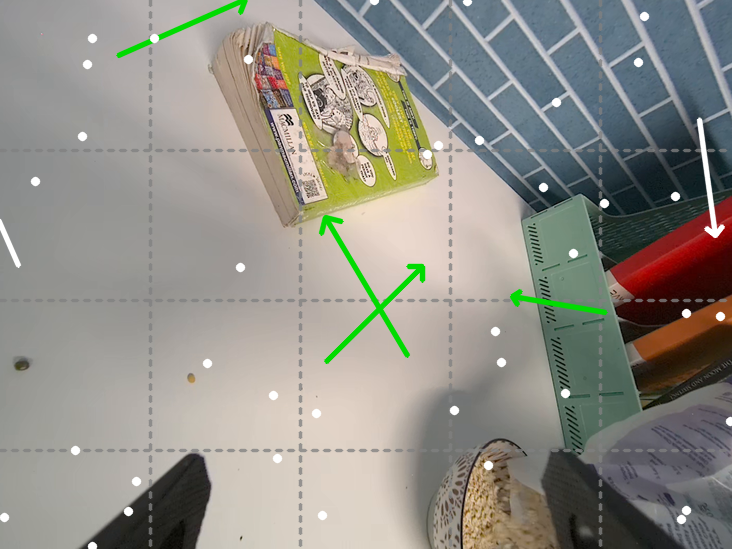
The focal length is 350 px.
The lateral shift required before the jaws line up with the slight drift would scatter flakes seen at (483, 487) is 8 centimetres right.
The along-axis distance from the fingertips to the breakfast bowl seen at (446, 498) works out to 9 centimetres.
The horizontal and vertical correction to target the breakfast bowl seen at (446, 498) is 5 centimetres right and 16 centimetres down.
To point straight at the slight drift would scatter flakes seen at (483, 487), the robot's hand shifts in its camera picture down.
